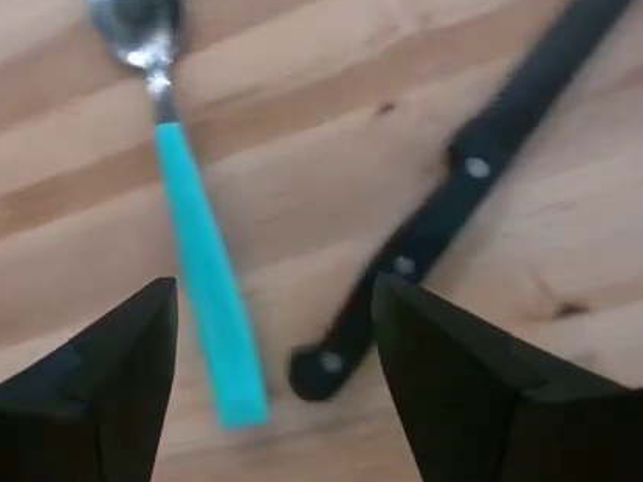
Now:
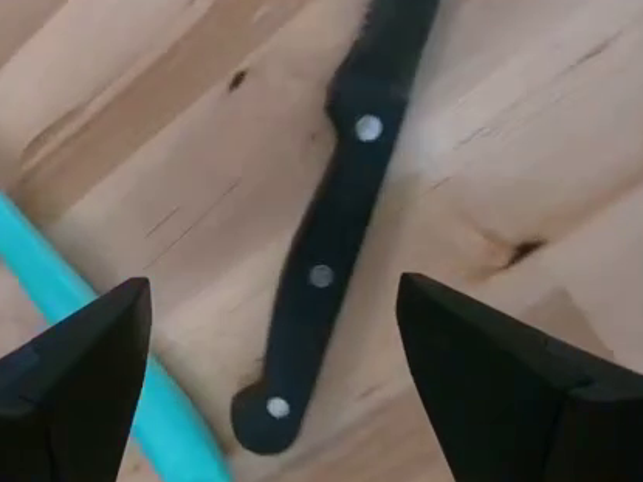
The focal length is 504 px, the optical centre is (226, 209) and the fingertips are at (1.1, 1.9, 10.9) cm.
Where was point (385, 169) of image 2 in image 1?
[472, 211]
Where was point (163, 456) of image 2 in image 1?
[222, 368]
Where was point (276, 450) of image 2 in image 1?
[316, 397]
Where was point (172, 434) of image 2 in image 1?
[236, 355]
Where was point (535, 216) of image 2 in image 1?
[584, 284]
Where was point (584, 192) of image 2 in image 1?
[632, 279]
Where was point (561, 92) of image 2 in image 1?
[633, 196]
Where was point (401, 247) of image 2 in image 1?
[469, 276]
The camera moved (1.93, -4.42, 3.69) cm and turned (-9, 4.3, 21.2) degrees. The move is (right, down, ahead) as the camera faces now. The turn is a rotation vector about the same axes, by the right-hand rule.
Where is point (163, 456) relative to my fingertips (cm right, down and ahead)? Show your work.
In image 1: (222, 368)
Lens distortion: small
Corrected for the turn = (222, 368) rotated by (9, -4.3, -21.2) degrees = (227, 284)
Parallax in y = 284 − 456 = -172 px
Pixels from centre = 284 − 209 = 75 px
Depth = (focal length × move down − pixels from centre × move ahead) ÷ parallax = (504 × (-4.42) − 75 × 3.69) ÷ (-172) = (-2227.68 − 276.75) ÷ (-172) = -2504.43 ÷ (-172) = 14.6 cm
Right of the camera = (x − centre x) × depth ÷ focal length = (163 − 226) × 14.6 ÷ 504 = -1.8 cm
Down from the camera = (y − centre y) × depth ÷ focal length = (456 − 209) × 14.6 ÷ 504 = 7.2 cm
Offset = (right, down, depth) − fingertips = (-1.8, 7.2, 14.6) − (1.1, 1.9, 10.9) = (-2.9, 5.3, 3.7) cm
Between the fingers? no
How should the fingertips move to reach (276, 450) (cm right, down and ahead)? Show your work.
In image 1: (316, 397)
Lens distortion: small
Corrected for the turn = (316, 397) rotated by (9, -4.3, -21.2) degrees = (320, 275)
Parallax in y = 275 − 450 = -175 px
Pixels from centre = 275 − 209 = 66 px
Depth = (focal length × move down − pixels from centre × move ahead) ÷ parallax = (504 × (-4.42) − 66 × 3.69) ÷ (-175) = (-2227.68 − 243.54) ÷ (-175) = -2471.22 ÷ (-175) = 14.1 cm
Right of the camera = (x − centre x) × depth ÷ focal length = (276 − 226) × 14.1 ÷ 504 = 1.4 cm
Down from the camera = (y − centre y) × depth ÷ focal length = (450 − 209) × 14.1 ÷ 504 = 6.7 cm
Offset = (right, down, depth) − fingertips = (1.4, 6.7, 14.1) − (1.1, 1.9, 10.9) = (0.3, 4.8, 3.2) cm
Between the fingers? no
